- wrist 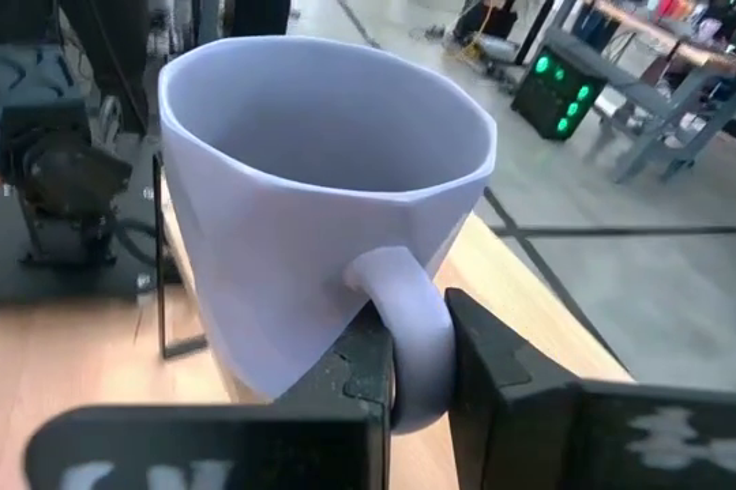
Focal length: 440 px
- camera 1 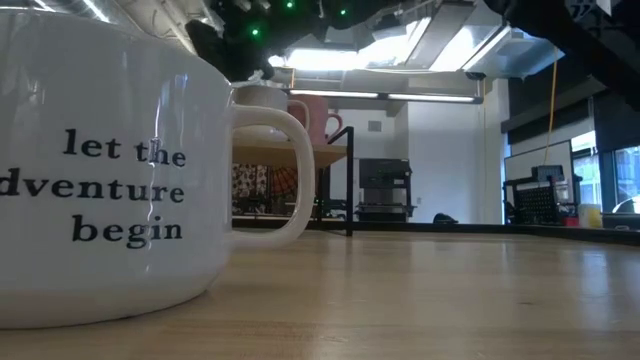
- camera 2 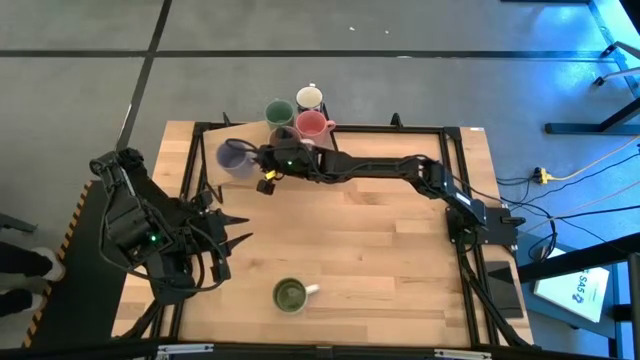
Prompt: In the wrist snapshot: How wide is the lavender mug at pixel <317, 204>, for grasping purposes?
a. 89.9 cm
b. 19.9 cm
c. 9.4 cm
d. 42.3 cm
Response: c.

